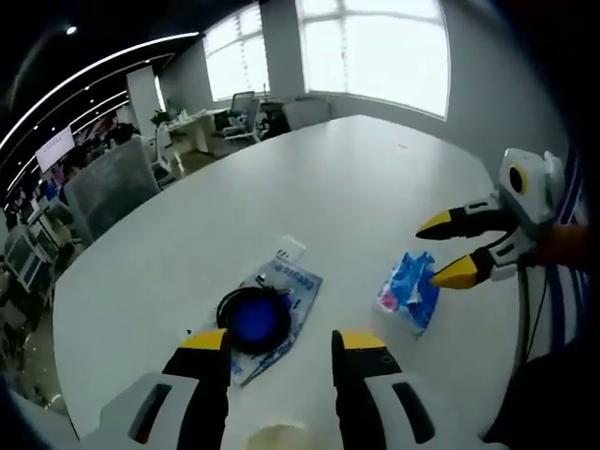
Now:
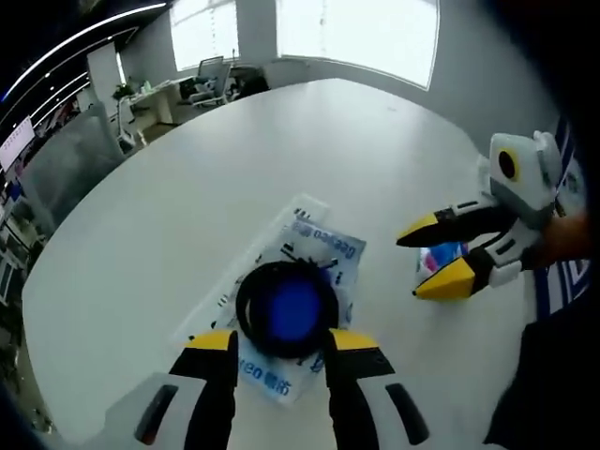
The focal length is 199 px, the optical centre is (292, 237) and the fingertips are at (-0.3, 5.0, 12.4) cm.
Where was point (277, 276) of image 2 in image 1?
[249, 295]
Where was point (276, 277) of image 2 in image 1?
[246, 298]
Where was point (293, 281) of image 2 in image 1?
[260, 300]
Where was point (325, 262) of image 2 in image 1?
[284, 291]
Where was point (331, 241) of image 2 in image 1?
[294, 276]
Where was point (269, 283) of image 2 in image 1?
[243, 299]
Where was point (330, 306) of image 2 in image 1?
[283, 321]
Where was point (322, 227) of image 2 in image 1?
[293, 265]
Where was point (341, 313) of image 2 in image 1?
[292, 329]
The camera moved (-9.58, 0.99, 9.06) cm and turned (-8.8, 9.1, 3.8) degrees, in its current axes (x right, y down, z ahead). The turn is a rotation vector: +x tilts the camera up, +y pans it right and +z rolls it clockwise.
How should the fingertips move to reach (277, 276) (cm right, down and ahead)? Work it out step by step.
In image 1: (249, 295)
Lens distortion: small
Without the rotation = (249, 295) rotated by (8.8, -9.1, -3.8) degrees = (220, 269)
Shift in x = 220 - 277 = -57 px
Pixels from centre = 220 - 292 = -72 px
Depth = (focal length * move right - pixels from centre * move ahead) / shift = (199 * (-9.58) - (-72) * 9.06) / (-57) = (-1906.42 - (-652.32)) / (-57) = -1254.1 / (-57) = 22.0 cm
Right of the camera ~ -1.8 cm
Down from the camera ~ 4.4 cm
Offset = (right, down, depth) - fingertips = (-1.8, 4.4, 22.0) - (-0.3, 5.0, 12.4) = (-1.5, -0.6, 9.6) cm
Between the fingers? no
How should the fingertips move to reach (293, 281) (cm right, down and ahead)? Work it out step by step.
In image 1: (260, 300)
Lens distortion: small
Without the rotation = (260, 300) rotated by (8.8, -9.1, -3.8) degrees = (232, 272)
Shift in x = 232 - 293 = -61 px
Pixels from centre = 232 - 292 = -60 px
Depth = (focal length * move right - pixels from centre * move ahead) / shift = (199 * (-9.58) - (-60) * 9.06) / (-61) = (-1906.42 - (-543.6)) / (-61) = -1362.82 / (-61) = 22.3 cm
Right of the camera = (x - centre x) * depth / focal length = (293 - 292) * 22.3 / 199 = 0.1 cm
Down from the camera = (y - centre y) * depth / focal length = (281 - 237) * 22.3 / 199 = 4.9 cm
Offset = (right, down, depth) - fingertips = (0.1, 4.9, 22.3) - (-0.3, 5.0, 12.4) = (0.4, -0.1, 9.9) cm
Between the fingers? no
